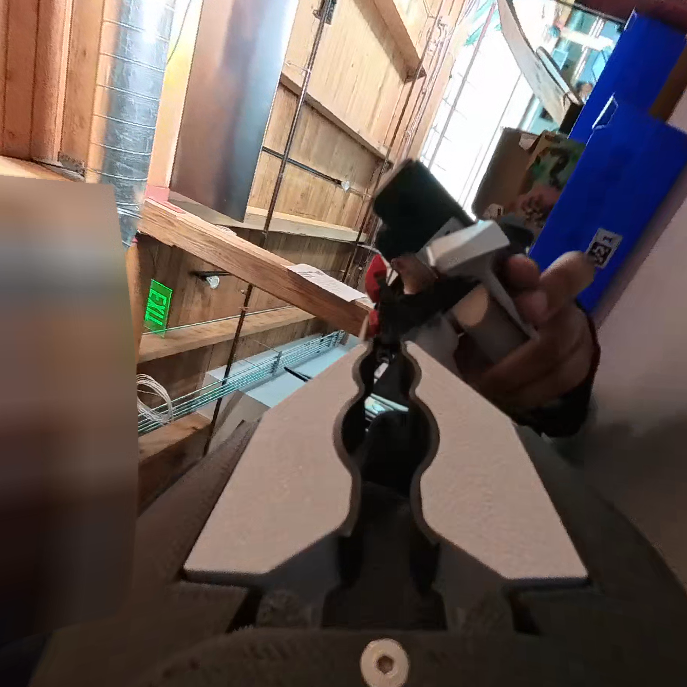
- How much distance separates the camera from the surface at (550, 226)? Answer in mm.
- Roughly 489 mm from the viewpoint.
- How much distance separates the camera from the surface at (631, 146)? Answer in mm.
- Roughly 439 mm from the viewpoint.
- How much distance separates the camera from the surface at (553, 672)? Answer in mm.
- Roughly 44 mm from the viewpoint.
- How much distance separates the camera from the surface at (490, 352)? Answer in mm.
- Roughly 244 mm from the viewpoint.
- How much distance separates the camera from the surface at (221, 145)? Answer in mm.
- Roughly 2601 mm from the viewpoint.
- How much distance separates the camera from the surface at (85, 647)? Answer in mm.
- Roughly 56 mm from the viewpoint.
